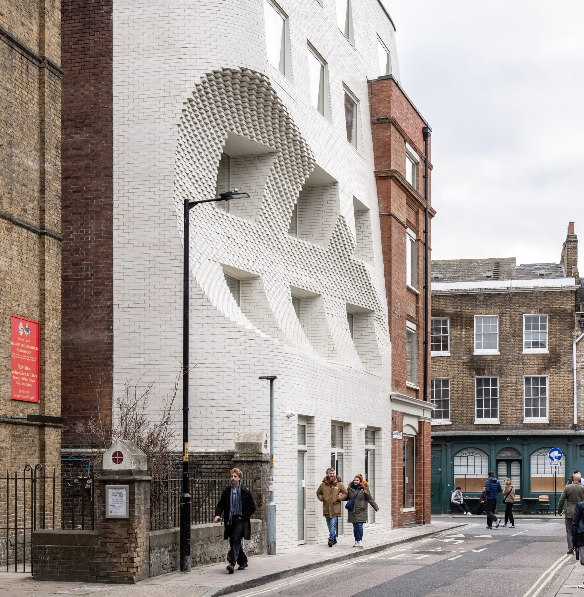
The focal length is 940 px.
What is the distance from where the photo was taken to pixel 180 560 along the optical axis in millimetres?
15625

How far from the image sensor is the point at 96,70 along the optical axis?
70.4 ft

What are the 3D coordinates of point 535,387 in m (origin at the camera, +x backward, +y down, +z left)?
(-45.50, 4.31, -11.76)

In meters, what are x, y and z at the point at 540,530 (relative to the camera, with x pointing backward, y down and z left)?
(-29.62, 7.31, -7.83)

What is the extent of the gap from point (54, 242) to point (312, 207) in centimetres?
1031

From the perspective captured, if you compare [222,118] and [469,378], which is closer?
[222,118]

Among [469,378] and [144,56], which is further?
[469,378]

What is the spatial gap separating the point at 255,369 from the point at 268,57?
25.4 ft

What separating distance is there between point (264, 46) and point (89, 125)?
450 centimetres

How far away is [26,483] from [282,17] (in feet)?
44.4

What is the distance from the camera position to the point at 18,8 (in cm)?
1753

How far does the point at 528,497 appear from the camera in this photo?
44.5 meters

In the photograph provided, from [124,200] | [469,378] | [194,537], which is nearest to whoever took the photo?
[194,537]

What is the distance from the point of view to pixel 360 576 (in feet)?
53.6

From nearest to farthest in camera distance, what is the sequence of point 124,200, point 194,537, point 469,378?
point 194,537
point 124,200
point 469,378

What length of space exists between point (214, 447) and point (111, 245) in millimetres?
5001

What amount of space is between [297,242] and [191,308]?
5.32 meters

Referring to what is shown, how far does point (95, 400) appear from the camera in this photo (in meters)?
20.6

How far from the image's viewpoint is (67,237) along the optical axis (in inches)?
835

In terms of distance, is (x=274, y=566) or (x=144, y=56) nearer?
(x=274, y=566)

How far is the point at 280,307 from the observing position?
75.5ft

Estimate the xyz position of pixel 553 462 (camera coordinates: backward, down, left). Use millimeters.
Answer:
(-44312, 7728, -12313)

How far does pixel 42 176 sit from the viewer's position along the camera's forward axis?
18.0 m
